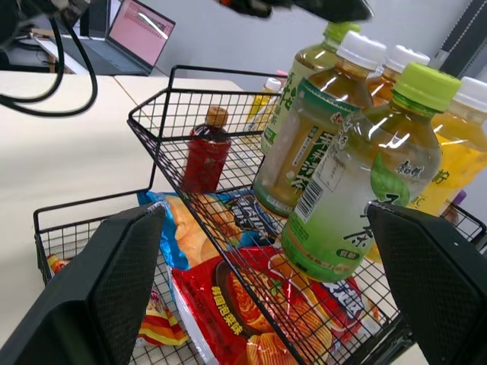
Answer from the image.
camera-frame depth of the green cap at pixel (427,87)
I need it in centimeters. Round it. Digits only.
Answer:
15
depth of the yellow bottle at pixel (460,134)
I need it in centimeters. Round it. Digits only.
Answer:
19
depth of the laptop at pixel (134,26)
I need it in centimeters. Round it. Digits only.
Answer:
120
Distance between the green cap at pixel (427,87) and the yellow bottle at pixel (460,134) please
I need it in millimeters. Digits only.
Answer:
68
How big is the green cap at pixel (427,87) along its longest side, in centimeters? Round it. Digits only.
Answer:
3
